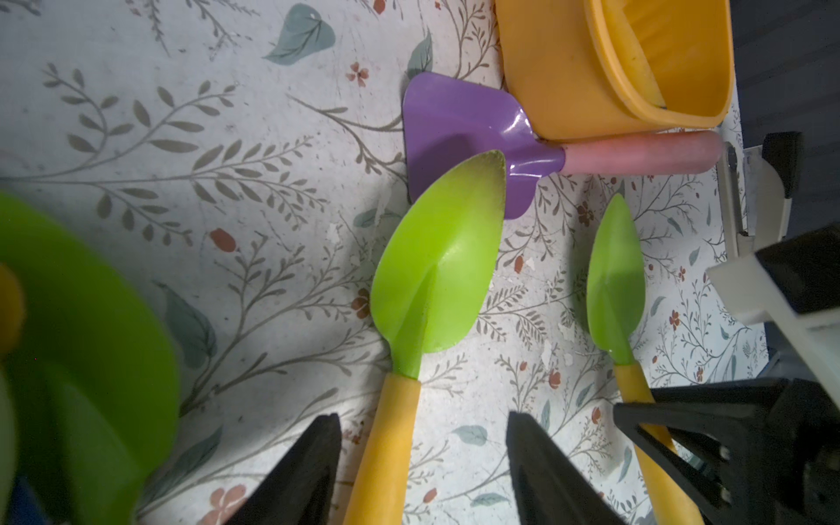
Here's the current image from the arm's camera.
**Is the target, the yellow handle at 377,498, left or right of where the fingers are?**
Left.

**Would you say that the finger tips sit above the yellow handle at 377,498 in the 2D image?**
Yep.

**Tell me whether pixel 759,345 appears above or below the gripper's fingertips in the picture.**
Pixel 759,345 appears above the gripper's fingertips in the picture.

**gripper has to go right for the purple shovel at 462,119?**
Yep.

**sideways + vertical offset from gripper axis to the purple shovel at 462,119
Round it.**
Right 1 inch / up 3 inches.

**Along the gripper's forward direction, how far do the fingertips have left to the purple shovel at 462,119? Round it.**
Roughly 5 inches.

